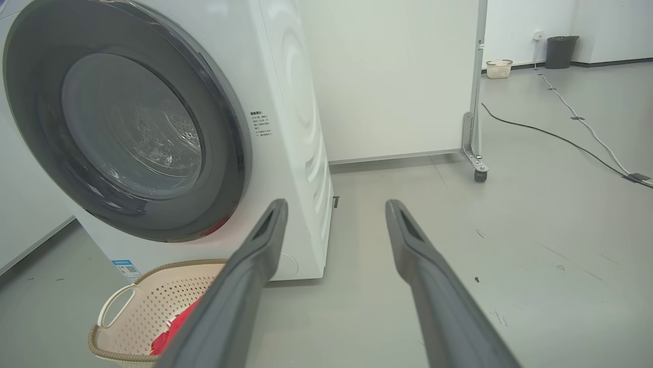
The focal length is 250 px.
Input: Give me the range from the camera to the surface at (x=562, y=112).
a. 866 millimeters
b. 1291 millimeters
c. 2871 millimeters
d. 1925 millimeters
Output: b
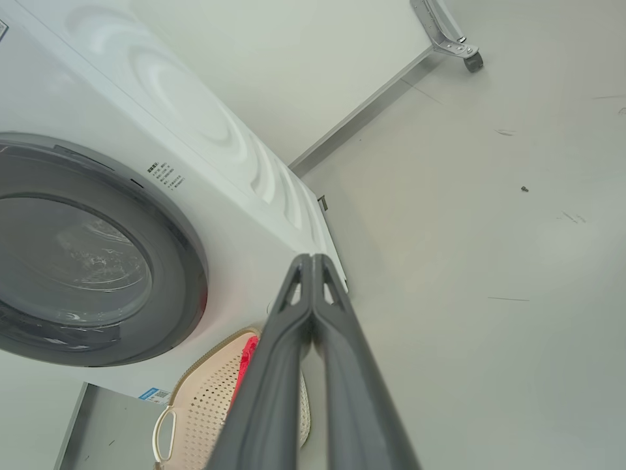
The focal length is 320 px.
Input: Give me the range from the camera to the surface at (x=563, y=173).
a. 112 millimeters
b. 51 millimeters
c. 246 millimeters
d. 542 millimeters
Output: d
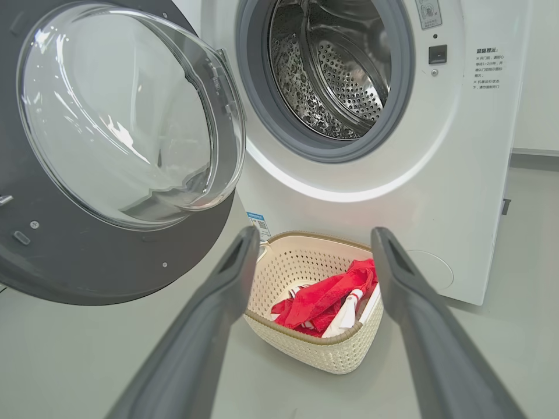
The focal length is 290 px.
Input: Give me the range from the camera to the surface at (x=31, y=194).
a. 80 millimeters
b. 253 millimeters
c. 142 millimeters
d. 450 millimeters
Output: b
